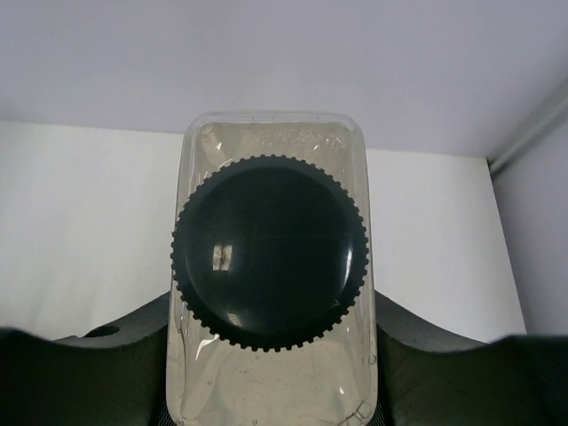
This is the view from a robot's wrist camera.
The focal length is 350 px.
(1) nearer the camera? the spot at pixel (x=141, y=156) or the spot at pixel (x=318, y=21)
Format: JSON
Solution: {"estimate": "spot at pixel (x=318, y=21)"}
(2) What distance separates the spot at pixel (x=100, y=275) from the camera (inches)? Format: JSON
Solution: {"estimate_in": 19.8}
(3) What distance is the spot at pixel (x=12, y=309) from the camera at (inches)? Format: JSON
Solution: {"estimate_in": 18.8}
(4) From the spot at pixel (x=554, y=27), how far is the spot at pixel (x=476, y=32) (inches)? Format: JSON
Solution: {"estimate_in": 3.3}
